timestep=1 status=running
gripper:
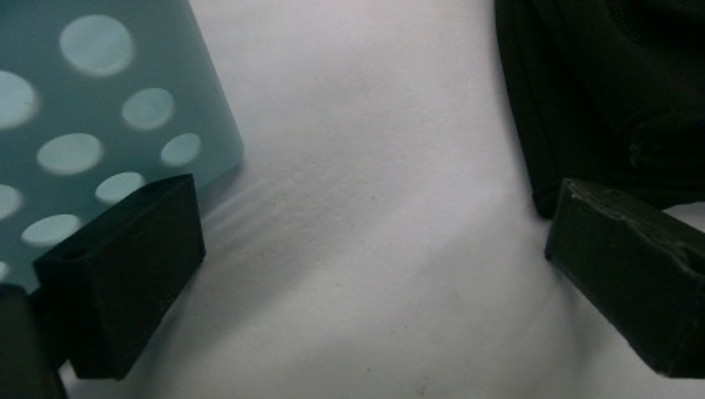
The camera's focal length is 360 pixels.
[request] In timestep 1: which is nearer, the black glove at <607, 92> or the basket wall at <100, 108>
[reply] The basket wall.
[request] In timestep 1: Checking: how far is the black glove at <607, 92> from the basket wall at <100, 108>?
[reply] 4.7 inches.
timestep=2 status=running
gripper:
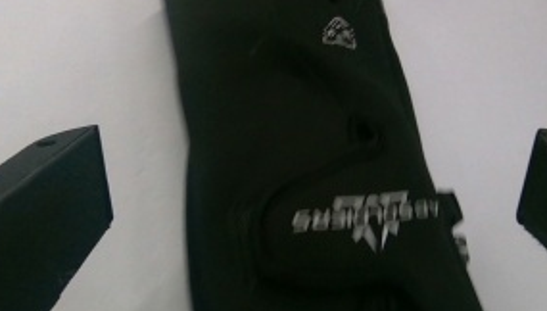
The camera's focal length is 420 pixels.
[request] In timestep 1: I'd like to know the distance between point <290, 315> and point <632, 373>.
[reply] 3.2 inches.
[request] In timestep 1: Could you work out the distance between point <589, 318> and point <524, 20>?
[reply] 3.6 inches.
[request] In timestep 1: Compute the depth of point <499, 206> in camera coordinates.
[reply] 3.9 inches.
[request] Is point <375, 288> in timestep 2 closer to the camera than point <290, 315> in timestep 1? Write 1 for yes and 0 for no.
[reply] 0
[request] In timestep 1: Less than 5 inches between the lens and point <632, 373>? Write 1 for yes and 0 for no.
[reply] 1
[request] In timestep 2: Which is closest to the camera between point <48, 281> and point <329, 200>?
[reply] Point <48, 281>.
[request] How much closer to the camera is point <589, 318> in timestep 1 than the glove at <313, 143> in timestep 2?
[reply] 2.0 inches.
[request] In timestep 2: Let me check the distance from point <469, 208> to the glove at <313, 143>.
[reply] 3.0 inches.
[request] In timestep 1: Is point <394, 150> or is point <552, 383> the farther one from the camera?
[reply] Point <394, 150>.
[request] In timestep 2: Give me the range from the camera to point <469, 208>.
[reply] 6.6 inches.
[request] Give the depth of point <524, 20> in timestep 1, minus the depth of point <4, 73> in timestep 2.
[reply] -2.3 inches.
